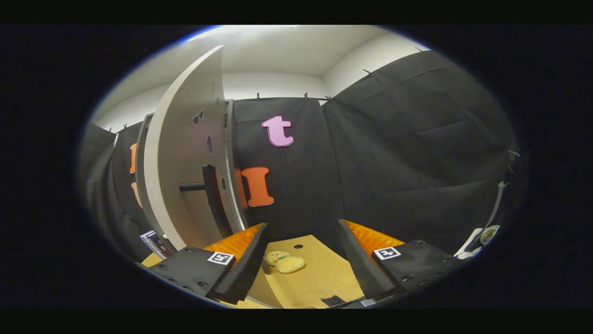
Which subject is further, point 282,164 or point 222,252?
point 282,164

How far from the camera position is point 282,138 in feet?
3.242

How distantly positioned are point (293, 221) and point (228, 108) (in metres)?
0.849

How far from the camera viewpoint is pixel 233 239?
0.108 meters

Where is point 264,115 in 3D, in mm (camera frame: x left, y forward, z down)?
(245, 956, -451)

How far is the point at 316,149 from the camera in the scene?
3.434 feet

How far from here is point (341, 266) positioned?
0.612 meters

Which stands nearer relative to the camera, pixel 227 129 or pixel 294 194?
pixel 227 129

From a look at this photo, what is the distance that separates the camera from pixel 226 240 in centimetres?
10.3

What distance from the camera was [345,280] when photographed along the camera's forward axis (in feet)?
1.598

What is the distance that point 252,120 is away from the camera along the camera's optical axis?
0.926 metres

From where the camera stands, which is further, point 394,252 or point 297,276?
point 297,276

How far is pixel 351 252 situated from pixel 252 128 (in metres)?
0.979

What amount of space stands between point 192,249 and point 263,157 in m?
0.897

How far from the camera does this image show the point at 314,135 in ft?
3.440

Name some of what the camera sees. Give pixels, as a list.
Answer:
- dark bar handle (211,195)
- small yellow plush toy (283,262)
- cabinet door (185,153)

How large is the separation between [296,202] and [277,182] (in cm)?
19.8

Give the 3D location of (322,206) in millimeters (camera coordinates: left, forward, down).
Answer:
(-159, 1030, 265)
